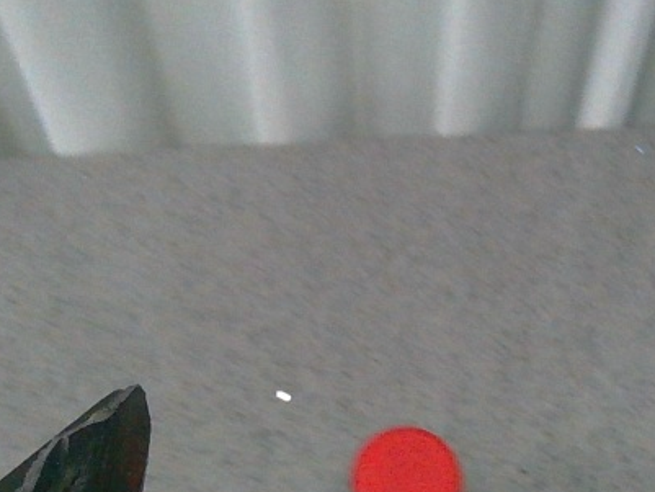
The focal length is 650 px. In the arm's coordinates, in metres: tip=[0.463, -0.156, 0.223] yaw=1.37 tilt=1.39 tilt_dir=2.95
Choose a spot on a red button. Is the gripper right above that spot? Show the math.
Red button: pixel (407, 479)
Spot straight below the gripper: below the picture
Offset right in the picture ≈ 0.010 m
Offset up in the picture ≈ 0.057 m
Picture right, in the arm's axes = (cos(yaw), sin(yaw)) = (cos(1.37), sin(1.37)) = (0.199, 0.980)
Picture up, in the arm's axes = (-sin(yaw), cos(yaw)) = (-0.980, 0.199)
Move = offset right · picture right + offset up · picture up = 0.010 · (0.199, 0.980) + 0.057 · (-0.980, 0.199) = (-0.054, 0.021) m
New position = tip + move = (0.463, -0.156) + (-0.054, 0.021) = (0.409, -0.135) m
Distance to move = √((-0.054)² + 0.021²) = 0.058 m
Lined up (within 0.02 m)? 0.058 ≥ 0.02, so no
